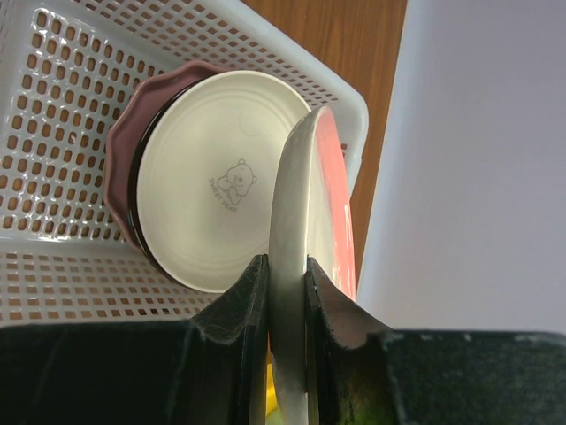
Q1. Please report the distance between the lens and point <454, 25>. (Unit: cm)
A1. Maybe 54 cm.

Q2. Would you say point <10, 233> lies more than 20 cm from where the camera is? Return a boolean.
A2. True

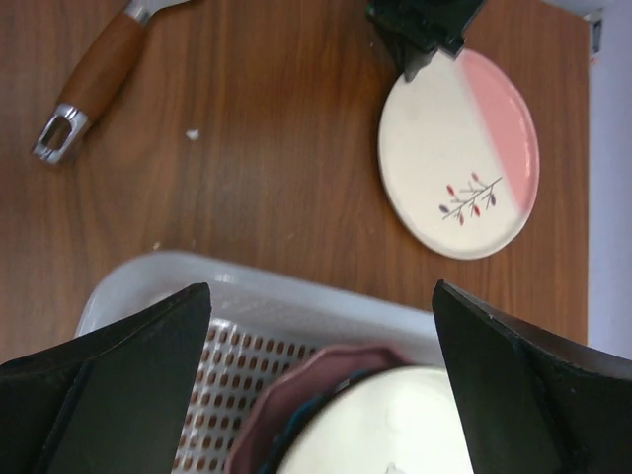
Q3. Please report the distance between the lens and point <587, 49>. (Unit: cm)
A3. Maybe 49 cm.

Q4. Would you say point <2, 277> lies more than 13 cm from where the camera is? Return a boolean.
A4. True

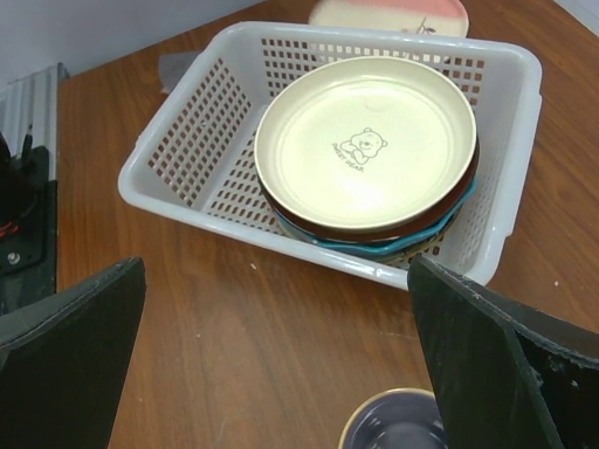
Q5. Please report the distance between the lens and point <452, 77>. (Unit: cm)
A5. Maybe 46 cm.

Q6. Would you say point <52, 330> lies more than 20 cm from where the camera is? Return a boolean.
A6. False

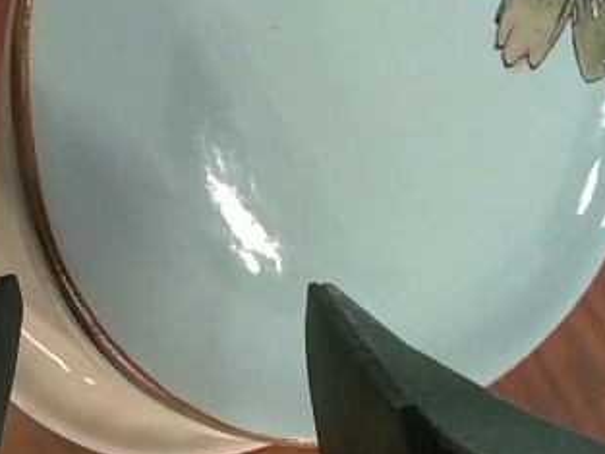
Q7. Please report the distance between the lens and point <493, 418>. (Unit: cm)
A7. Maybe 9 cm.

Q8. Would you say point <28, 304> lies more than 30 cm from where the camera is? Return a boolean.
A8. False

